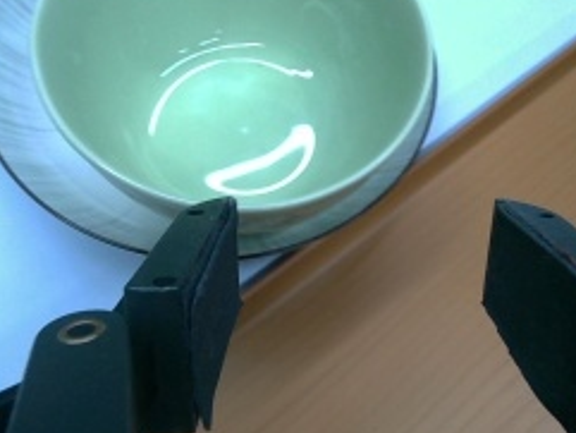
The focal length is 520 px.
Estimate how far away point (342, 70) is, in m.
0.216
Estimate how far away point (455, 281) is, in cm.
20.9
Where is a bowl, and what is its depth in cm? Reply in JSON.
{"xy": [233, 49], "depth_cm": 23.1}
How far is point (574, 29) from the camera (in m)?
0.273
